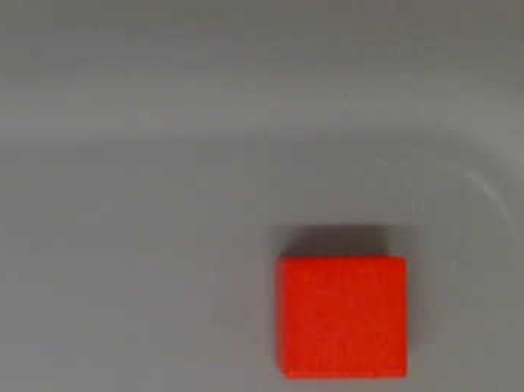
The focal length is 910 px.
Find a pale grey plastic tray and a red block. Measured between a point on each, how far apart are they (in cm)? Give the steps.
Pale grey plastic tray: at (5, 146), depth: about 34.9 cm
Red block: at (344, 306), depth: about 33.3 cm
Offset across the image: about 14.0 cm
Depth offset = 34.9 - 33.3 = 1.6 cm
Straight-line distance = sqrt(offset across the image^2 + depth offset^2) = sqrt(14.0^2 + 1.6^2) = 14.1 cm
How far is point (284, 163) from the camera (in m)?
0.353
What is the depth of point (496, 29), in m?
0.354
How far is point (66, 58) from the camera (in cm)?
34.9
